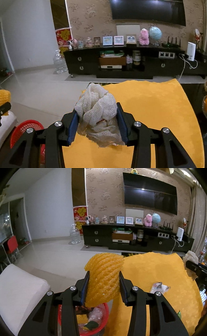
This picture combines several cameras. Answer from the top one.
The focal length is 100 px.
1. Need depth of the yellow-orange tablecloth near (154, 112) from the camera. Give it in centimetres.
34.5 centimetres
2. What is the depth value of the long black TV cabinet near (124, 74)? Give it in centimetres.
127.4 centimetres
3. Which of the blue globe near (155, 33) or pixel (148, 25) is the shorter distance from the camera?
the blue globe near (155, 33)
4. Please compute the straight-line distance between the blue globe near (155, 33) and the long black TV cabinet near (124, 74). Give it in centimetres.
68.4 centimetres
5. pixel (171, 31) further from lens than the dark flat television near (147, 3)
yep
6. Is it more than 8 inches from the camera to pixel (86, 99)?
nope
